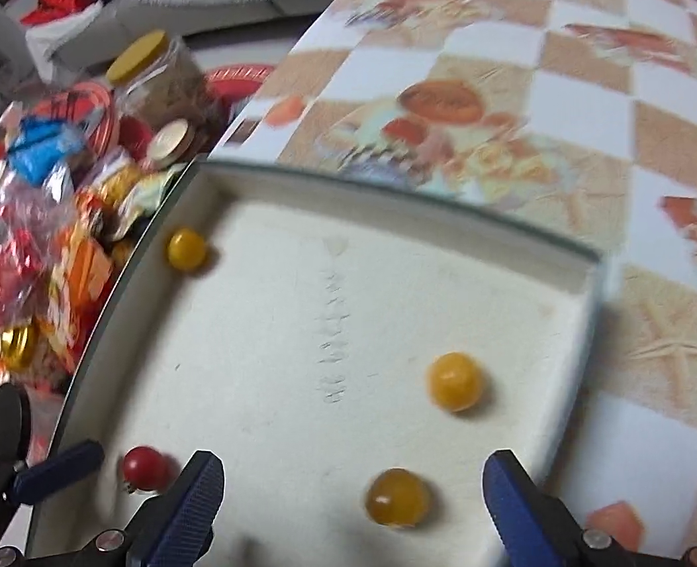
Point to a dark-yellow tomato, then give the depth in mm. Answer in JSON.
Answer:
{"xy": [396, 497], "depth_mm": 124}

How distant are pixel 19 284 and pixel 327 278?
1.530ft

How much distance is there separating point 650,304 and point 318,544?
0.18 meters

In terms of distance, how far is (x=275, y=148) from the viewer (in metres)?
0.25

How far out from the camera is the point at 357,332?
175mm

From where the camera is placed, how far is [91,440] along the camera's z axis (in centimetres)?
18.5

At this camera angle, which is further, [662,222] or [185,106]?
[185,106]

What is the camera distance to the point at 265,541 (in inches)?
5.70

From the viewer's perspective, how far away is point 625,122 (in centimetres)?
18.8

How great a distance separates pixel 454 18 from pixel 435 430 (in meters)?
0.30

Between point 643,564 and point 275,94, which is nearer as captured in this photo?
point 643,564

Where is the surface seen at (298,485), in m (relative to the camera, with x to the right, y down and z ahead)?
(-0.021, 0.083, 0.152)

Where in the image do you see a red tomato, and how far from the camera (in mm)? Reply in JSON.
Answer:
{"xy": [145, 467], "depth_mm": 159}

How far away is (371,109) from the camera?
0.783 ft

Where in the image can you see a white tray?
(396, 184)

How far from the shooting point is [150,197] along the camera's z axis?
0.43m

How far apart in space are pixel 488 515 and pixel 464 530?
0.01m

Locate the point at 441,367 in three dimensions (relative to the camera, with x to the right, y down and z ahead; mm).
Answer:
(33, 30, 141)

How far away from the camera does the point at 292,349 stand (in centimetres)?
17.9
